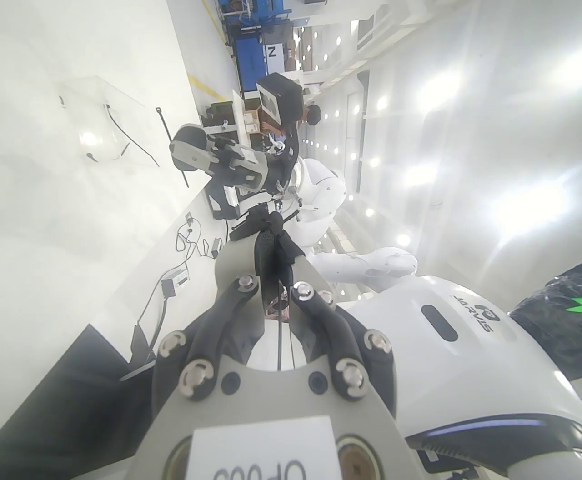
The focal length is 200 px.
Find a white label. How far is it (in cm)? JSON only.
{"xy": [296, 449], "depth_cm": 4.7}
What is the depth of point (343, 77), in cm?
573.6
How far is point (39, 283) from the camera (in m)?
0.185
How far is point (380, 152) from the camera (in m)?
4.996
